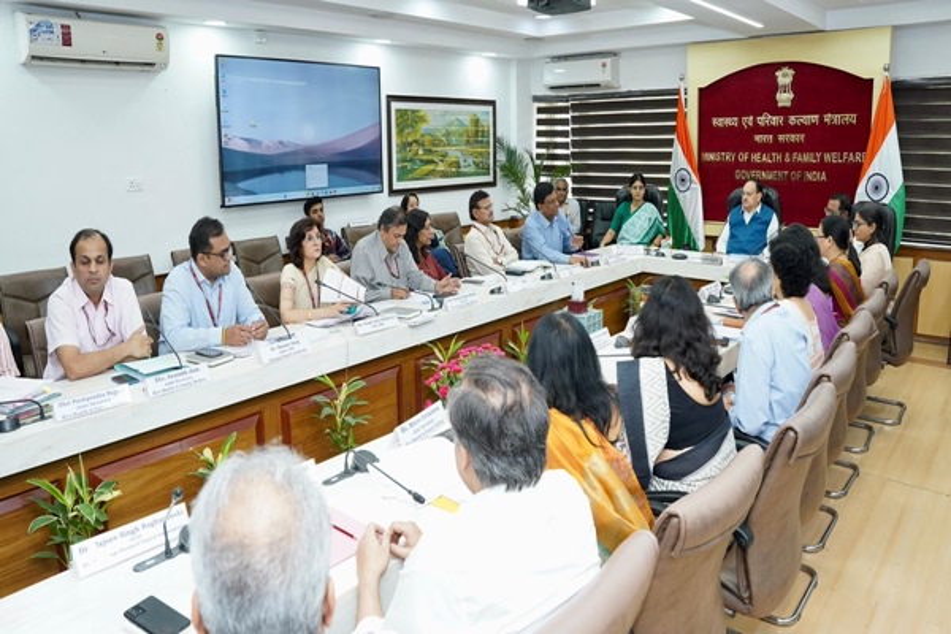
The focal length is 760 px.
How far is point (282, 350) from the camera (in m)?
2.869
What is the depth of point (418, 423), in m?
2.309
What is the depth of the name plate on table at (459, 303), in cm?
365.0
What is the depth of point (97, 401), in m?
2.295
